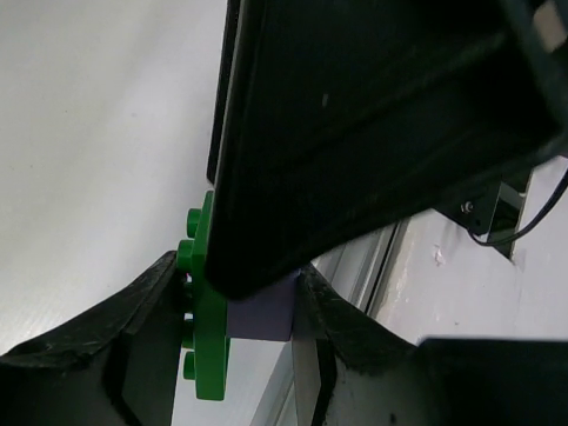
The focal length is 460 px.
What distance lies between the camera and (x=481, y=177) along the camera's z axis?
8.9 cm

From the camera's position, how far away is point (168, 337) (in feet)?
0.375

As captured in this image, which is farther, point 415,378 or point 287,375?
point 287,375

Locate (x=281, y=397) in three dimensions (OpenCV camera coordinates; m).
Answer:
(-0.002, 0.147, 0.366)

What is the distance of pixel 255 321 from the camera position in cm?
12.9

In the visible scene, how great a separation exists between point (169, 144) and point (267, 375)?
203mm

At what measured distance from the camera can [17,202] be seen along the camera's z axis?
32.3 cm

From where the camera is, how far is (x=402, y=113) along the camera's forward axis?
91mm

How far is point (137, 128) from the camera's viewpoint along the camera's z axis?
370 millimetres

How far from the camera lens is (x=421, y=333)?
16.61 inches

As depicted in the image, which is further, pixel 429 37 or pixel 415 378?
pixel 429 37

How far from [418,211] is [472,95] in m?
0.024

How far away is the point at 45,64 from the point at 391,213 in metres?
0.353

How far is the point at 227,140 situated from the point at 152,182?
0.940ft

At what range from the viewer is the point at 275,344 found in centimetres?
37.3

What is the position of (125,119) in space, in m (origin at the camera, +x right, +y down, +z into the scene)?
(-0.129, -0.076, 0.368)

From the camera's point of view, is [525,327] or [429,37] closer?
[429,37]

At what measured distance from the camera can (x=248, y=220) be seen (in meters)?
0.101

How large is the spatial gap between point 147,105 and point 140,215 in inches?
3.72

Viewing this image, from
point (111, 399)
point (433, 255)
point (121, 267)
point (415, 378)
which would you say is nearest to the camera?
point (415, 378)

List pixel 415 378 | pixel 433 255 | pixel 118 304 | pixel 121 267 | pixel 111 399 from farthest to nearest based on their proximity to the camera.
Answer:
pixel 433 255, pixel 121 267, pixel 118 304, pixel 111 399, pixel 415 378

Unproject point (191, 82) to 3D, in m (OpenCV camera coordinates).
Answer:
(-0.081, -0.113, 0.397)
